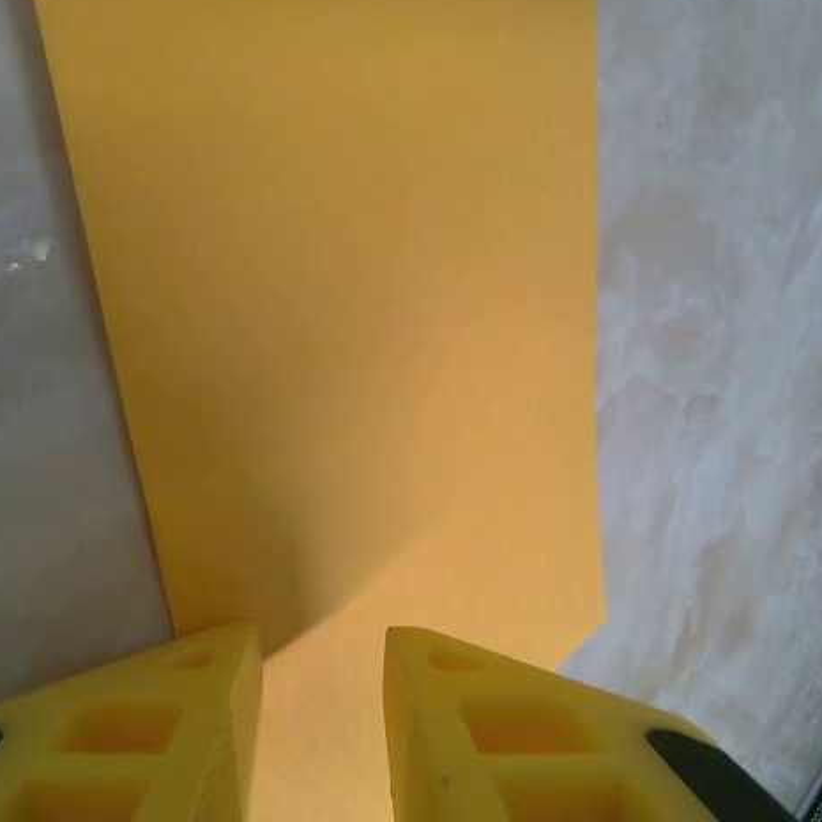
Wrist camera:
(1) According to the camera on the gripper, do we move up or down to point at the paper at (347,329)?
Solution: Go up to aim at the paper at (347,329).
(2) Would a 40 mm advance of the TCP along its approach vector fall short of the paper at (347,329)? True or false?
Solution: False
